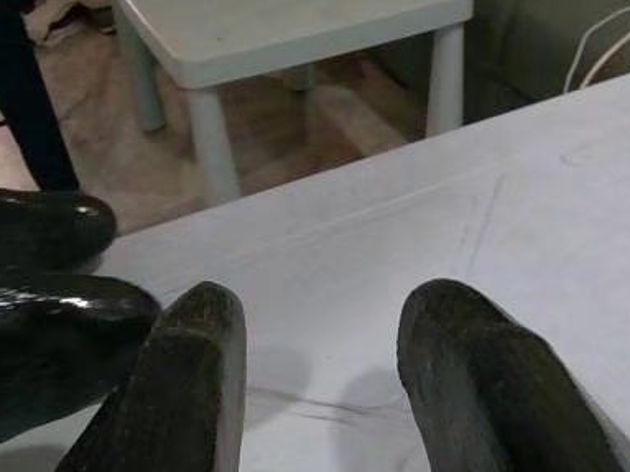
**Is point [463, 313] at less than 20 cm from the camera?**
Yep

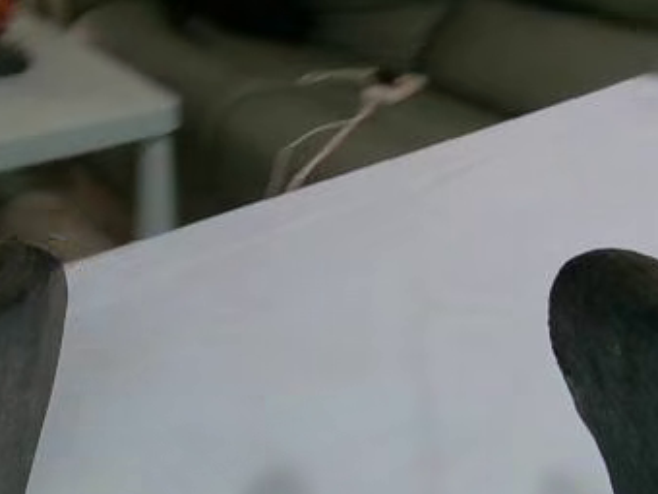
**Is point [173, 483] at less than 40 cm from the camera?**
Yep

